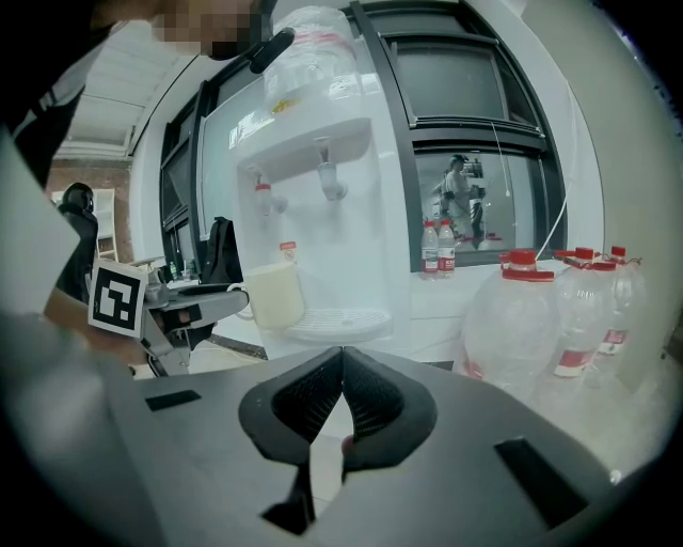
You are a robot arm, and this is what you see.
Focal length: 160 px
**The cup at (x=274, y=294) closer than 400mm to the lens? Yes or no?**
yes

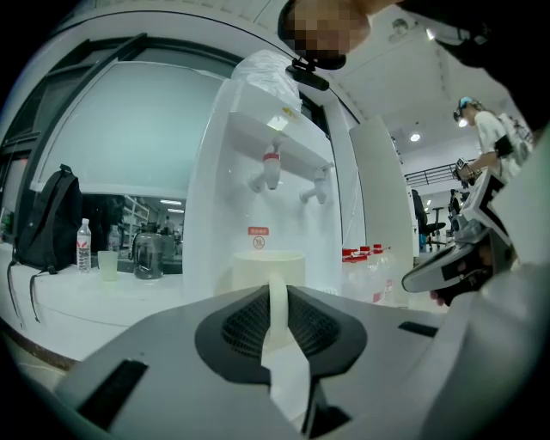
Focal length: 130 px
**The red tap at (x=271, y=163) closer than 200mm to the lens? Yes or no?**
yes

